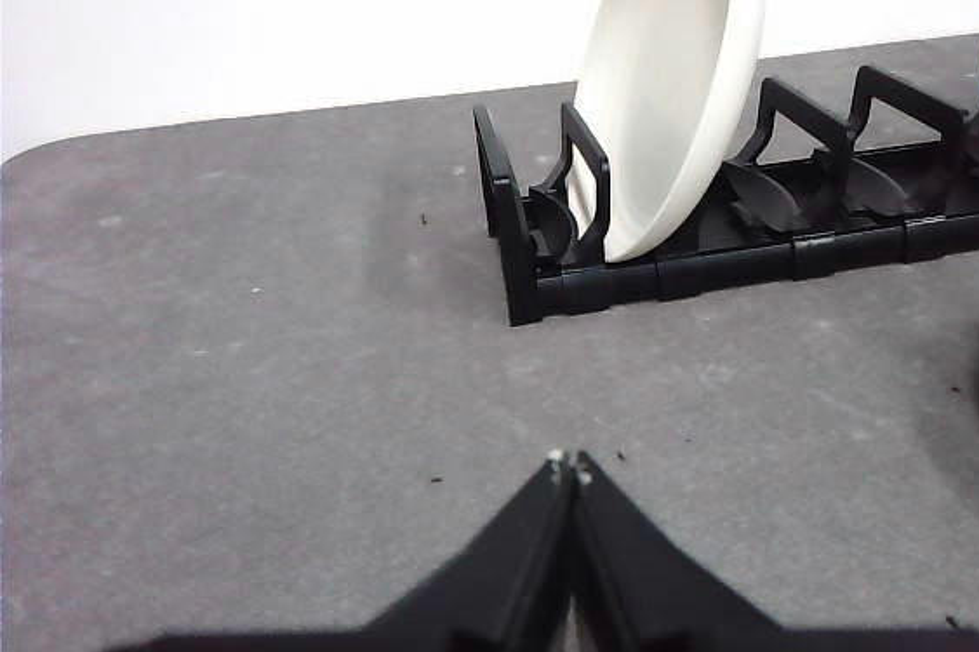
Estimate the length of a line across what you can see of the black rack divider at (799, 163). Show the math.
Actual span ≈ 10.8 cm
Opposite edges: (791, 88), (812, 277)
Apparent span = √((812 - 791)² + (277 - 88)²) = 190 px
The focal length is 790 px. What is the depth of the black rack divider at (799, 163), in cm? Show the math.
Depth = focal length · actual span / apparent span = 790 · 10.8 / 190 = 44.9 cm
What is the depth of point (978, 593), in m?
0.249
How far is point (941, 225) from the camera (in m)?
0.423
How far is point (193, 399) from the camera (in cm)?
35.8
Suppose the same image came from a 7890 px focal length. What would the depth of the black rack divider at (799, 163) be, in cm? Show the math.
Depth = focal length · actual span / apparent span = 7890 · 10.8 / 190 = 448.5 cm
